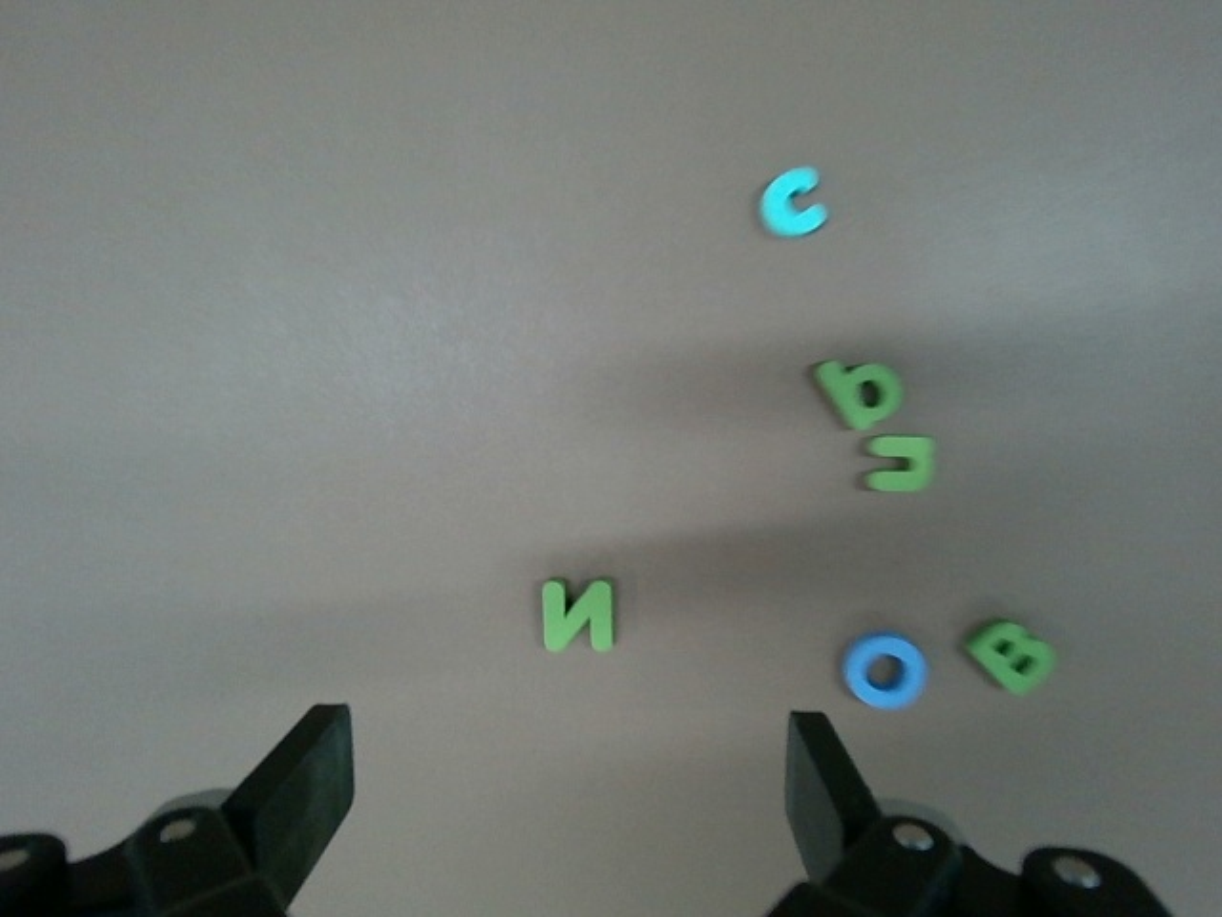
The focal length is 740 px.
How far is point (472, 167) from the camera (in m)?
0.314
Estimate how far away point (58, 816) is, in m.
0.357
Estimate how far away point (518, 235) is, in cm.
31.8
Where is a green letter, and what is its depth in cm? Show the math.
Position in the image: (592, 610)
Edges: (543, 615), (611, 615)
Size in the image = 611 − 543 = 68 px
Physical size ≈ 3.1 cm
Distance from the camera = focal length × physical size / size in the image = 740 × 3.1 / 68 = 33.7 cm
